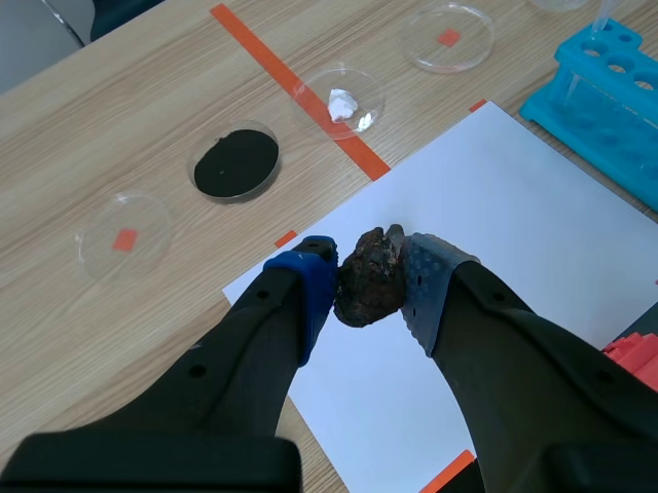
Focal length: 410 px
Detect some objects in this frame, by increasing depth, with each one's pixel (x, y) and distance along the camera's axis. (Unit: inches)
white paper sheet: [384, 415], 10.9 in
blue test tube rack: [600, 101], 12.7 in
red plastic part: [125, 239], 14.5 in
clear petri dish: [133, 231], 14.6 in
crumpled white paper: [341, 106], 14.9 in
black powder: [241, 160], 15.0 in
clear petri dish: [311, 99], 15.9 in
clear petri dish: [449, 37], 16.2 in
red plastic part: [449, 37], 16.2 in

